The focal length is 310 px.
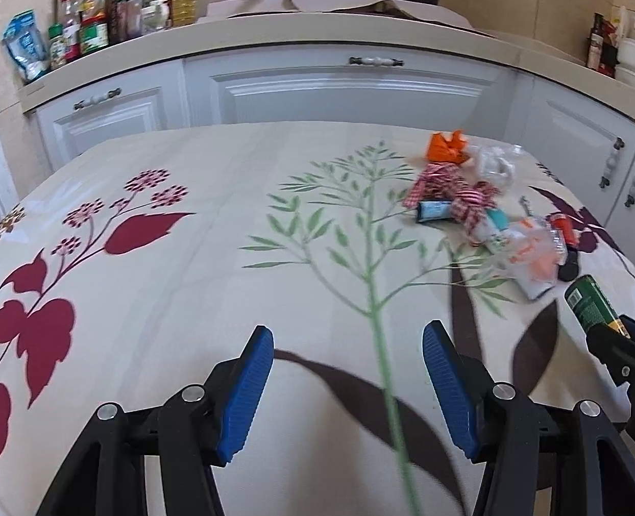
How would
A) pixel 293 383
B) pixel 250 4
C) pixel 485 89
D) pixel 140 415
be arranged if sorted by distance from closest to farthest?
pixel 140 415, pixel 293 383, pixel 250 4, pixel 485 89

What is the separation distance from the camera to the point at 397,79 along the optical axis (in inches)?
23.28

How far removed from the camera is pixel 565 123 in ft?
1.646

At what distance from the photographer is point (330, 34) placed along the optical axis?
49.3cm

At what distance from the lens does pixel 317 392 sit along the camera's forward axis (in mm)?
134

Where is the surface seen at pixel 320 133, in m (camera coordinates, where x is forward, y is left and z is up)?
(0.393, -0.002, 0.165)

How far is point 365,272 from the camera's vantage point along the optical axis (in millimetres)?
193

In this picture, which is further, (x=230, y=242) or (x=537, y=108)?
(x=537, y=108)

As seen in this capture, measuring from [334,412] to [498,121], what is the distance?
865 millimetres

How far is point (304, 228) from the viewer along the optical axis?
228 millimetres

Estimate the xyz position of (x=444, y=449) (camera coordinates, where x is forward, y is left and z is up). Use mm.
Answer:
(108, -53, -84)

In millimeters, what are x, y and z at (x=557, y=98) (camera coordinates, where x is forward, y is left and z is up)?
(499, -552, 377)

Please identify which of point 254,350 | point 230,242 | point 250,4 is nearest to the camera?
point 254,350

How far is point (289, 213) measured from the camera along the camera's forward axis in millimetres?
244

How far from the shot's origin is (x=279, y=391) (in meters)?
0.135

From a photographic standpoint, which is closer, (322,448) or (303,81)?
(322,448)

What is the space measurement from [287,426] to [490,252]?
181mm

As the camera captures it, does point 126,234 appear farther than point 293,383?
Yes

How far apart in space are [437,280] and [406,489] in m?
0.126

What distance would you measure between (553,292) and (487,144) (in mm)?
304

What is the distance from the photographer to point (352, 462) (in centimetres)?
10.8

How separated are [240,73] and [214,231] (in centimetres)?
46.3

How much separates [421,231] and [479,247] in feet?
0.152
